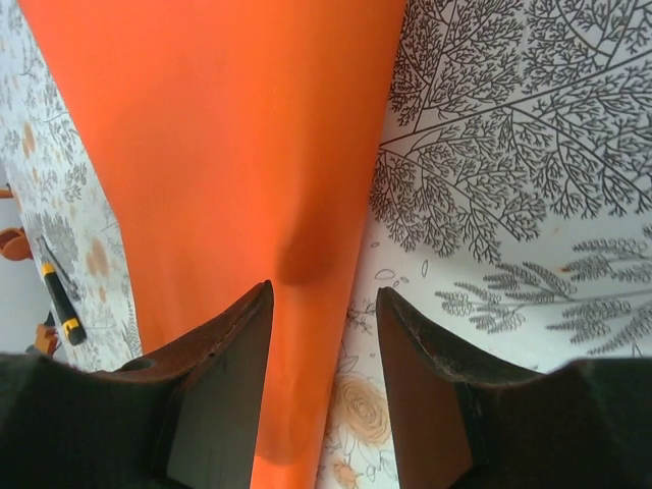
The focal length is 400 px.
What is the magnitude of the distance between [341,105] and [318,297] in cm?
8.6

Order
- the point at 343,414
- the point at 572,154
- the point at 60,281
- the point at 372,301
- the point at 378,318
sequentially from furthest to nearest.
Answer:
the point at 60,281, the point at 343,414, the point at 372,301, the point at 378,318, the point at 572,154

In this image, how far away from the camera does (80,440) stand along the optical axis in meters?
0.041

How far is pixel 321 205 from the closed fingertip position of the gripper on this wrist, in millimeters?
39

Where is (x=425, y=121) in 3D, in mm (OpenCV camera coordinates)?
(36, -45, 148)

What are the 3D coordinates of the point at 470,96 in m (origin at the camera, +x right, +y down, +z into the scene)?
(0.048, -0.050, 0.135)

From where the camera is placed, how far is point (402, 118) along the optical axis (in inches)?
6.07

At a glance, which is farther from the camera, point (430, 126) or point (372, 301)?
point (372, 301)

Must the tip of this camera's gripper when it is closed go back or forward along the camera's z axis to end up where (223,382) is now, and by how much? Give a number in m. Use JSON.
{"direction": "back", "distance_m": 0.068}

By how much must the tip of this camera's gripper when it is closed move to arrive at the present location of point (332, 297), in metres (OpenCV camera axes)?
(0.004, 0.007, 0.039)

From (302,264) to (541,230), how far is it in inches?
3.81

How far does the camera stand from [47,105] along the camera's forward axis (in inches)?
17.34

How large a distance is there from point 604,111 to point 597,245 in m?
0.039

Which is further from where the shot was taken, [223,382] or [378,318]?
[378,318]

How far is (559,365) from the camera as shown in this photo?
0.449 ft

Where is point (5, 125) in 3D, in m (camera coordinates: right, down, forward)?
(-0.485, -0.176, 0.597)

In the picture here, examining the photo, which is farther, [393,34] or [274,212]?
[274,212]

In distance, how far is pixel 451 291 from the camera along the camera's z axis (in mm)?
158

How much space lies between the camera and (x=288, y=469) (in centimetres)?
23.6

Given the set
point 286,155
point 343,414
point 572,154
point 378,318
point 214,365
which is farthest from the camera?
point 343,414

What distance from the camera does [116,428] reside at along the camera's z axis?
4.8cm

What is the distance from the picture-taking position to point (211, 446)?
0.074 meters

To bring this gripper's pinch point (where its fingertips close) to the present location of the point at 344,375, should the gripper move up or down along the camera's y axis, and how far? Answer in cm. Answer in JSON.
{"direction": "down", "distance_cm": 5.2}

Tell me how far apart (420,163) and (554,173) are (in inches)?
1.86

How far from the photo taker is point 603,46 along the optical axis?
108mm

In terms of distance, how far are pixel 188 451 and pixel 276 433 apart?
0.179 metres
